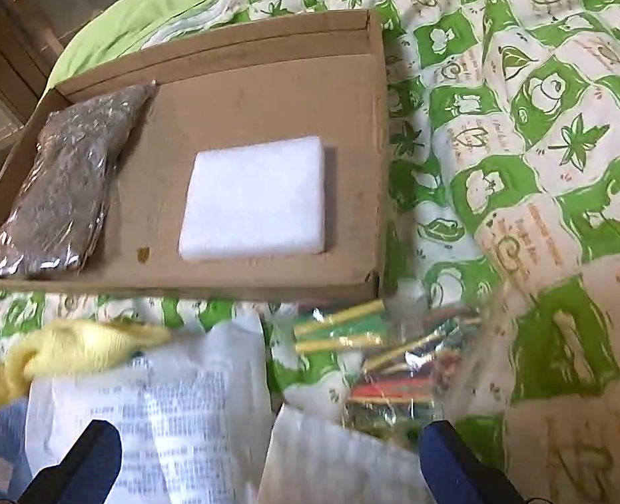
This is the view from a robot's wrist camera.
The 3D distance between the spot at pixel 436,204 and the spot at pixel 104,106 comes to 258 mm.
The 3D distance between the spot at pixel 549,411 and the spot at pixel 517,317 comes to 40 mm.
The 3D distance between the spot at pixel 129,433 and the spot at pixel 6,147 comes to 1674 mm.
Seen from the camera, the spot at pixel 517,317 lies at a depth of 128 mm.
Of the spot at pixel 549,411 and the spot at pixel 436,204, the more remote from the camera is the spot at pixel 436,204.
